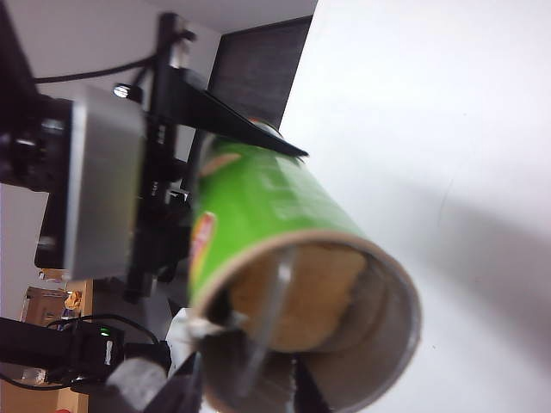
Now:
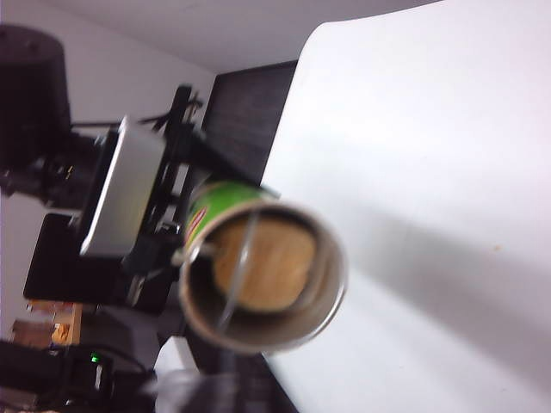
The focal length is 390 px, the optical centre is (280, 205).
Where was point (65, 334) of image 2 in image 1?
[77, 301]
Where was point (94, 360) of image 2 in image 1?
[103, 334]
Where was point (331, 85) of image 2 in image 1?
[353, 38]
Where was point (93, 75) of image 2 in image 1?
[95, 37]
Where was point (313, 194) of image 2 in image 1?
[332, 162]
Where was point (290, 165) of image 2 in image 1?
[306, 129]
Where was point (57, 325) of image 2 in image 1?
[69, 293]
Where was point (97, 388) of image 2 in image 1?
[108, 363]
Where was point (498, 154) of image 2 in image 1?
out of view
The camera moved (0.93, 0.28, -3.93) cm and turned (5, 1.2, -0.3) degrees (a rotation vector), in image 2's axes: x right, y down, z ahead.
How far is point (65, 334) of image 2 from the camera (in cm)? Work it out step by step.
In image 1: (77, 301)
Lens distortion: small
With the camera's turn undone = (77, 301) rotated by (-5, -1.2, 0.3) degrees = (60, 338)
Parallax in x = 60 − 65 = -5 px, too small to triangulate
Estimated depth ≈ 202.0 cm
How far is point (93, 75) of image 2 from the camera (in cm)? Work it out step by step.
In image 1: (95, 37)
Lens distortion: small
With the camera's turn undone = (95, 37) rotated by (-5, -1.2, 0.3) degrees = (92, 74)
Parallax in x = 92 − 93 = -1 px, too small to triangulate
Estimated depth ≈ 253.3 cm
